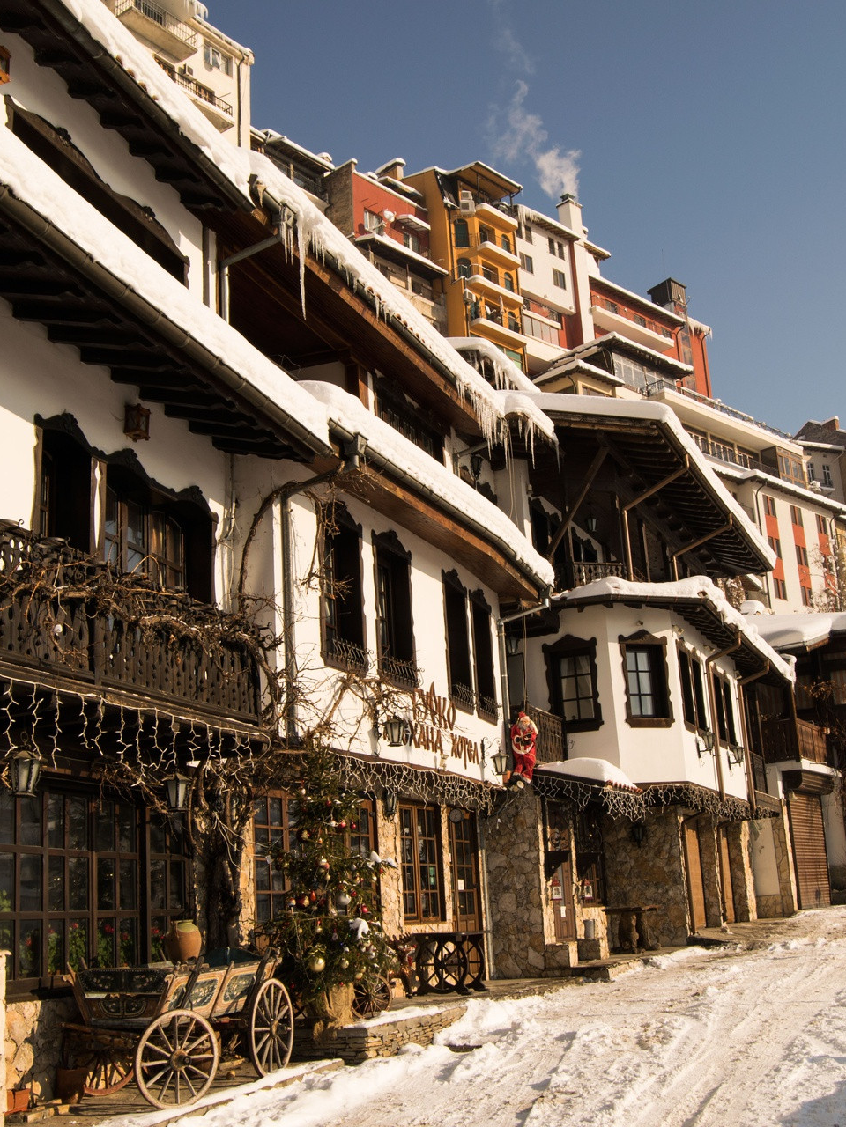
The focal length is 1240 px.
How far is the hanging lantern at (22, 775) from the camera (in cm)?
965.6
